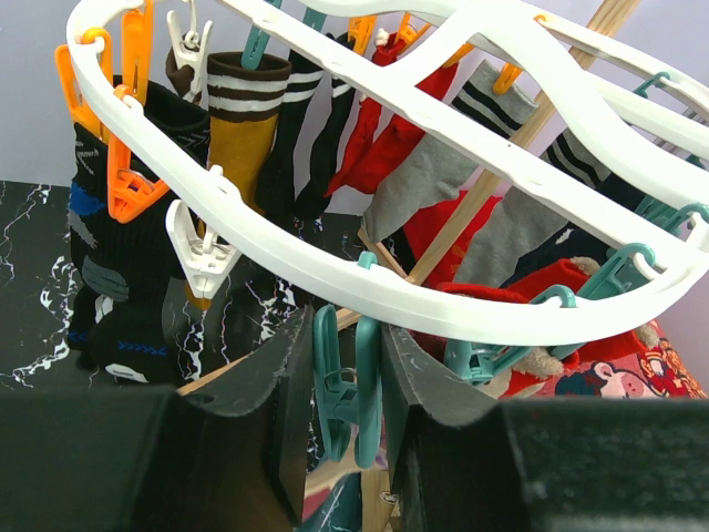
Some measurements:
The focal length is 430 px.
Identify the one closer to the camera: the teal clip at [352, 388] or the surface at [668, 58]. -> The teal clip at [352, 388] is nearer the lens.
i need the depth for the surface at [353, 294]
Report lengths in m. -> The camera is 0.13 m from the surface at [353, 294].
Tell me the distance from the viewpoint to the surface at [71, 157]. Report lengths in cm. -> Depth: 60 cm.
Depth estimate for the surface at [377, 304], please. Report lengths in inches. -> The surface at [377, 304] sits about 5 in away.
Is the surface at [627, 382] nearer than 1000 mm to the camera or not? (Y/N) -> Y
